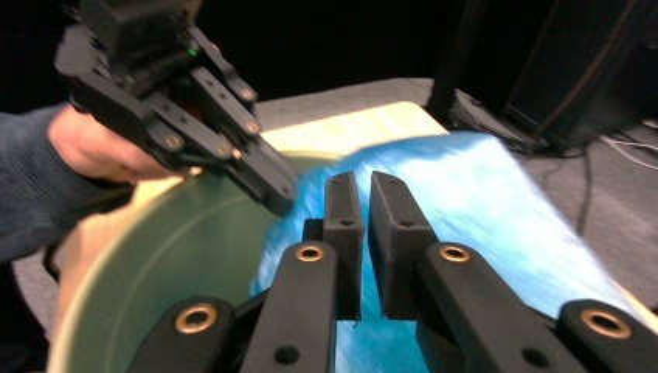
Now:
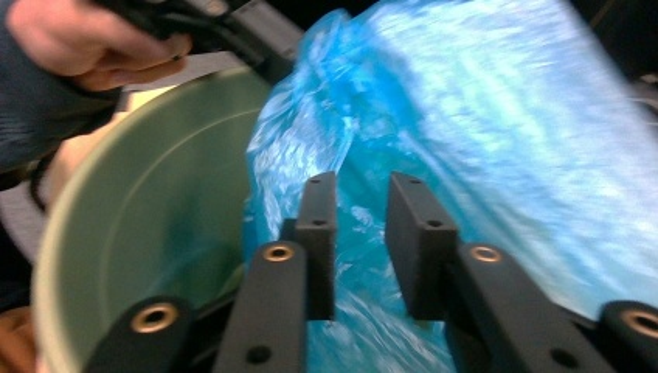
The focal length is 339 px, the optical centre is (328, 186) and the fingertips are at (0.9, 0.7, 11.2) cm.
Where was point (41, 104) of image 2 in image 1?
[67, 197]
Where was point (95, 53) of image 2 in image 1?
[116, 167]
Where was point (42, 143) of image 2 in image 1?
[65, 229]
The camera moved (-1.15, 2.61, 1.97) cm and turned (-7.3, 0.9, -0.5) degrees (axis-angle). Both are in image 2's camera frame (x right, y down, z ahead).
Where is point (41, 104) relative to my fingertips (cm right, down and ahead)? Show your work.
In image 1: (67, 197)
Lens distortion: small
With the camera's turn undone = (67, 197) rotated by (7.3, -0.9, 0.5) degrees = (57, 151)
Parallax in y = 151 - 104 = 47 px
Pixels from centre = 151 - 186 = -35 px
Depth = (focal length * move down - pixels from centre * move ahead) / parallax = (339 * 2.61 - (-35) * 1.97) / 47 = (884.79 - (-68.95)) / 47 = 953.74 / 47 = 20.3 cm
Right of the camera ~ -17.4 cm
Down from the camera ~ -4.9 cm
From the fingertips = (right, down, depth) - fingertips = (-17.4, -4.9, 20.3) - (0.9, 0.7, 11.2) = (-18.3, -5.6, 9.1) cm
Between the fingers? no
